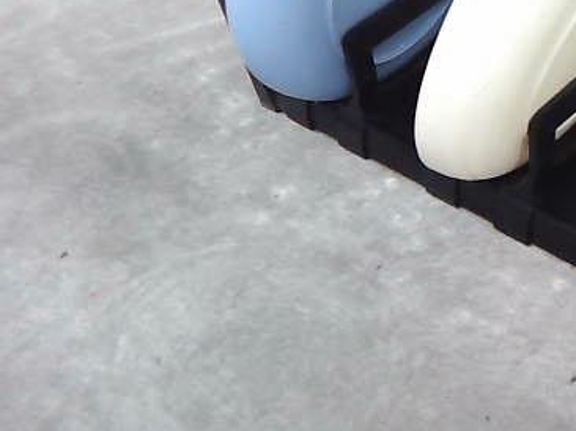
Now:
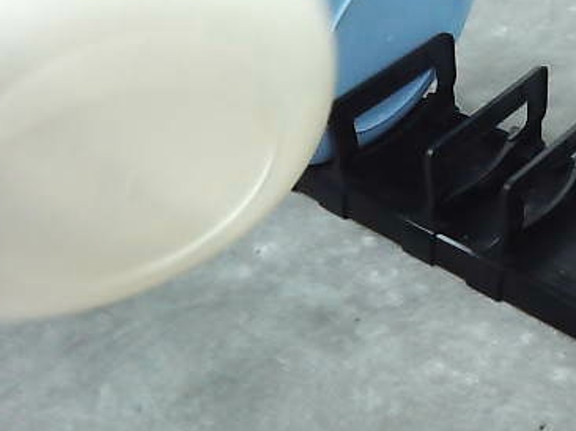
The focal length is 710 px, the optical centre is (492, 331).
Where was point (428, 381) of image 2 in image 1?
[454, 331]
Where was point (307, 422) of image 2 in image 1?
[329, 374]
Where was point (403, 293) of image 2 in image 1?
[428, 237]
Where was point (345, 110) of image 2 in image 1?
[361, 41]
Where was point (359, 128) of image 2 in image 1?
[378, 59]
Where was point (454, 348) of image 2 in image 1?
[480, 295]
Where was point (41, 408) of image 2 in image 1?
[60, 359]
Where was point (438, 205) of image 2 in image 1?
hidden
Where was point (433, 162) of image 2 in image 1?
hidden
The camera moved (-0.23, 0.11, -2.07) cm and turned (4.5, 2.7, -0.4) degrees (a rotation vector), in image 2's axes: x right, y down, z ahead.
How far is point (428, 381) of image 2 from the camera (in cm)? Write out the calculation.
Same point in image 1: (454, 331)
Lens distortion: small
With the camera's turn undone = (454, 331) rotated by (-4.5, -2.7, 0.4) degrees = (420, 387)
Parallax in x = 420 - 428 = -8 px, too small to triangulate
Depth ≈ 36.2 cm
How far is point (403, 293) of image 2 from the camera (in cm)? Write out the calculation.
Same point in image 1: (428, 237)
Lens distortion: small
With the camera's turn undone = (428, 237) rotated by (-4.5, -2.7, 0.4) degrees = (395, 292)
Parallax in x = 395 - 403 = -8 px, too small to triangulate
Depth ≈ 40.3 cm
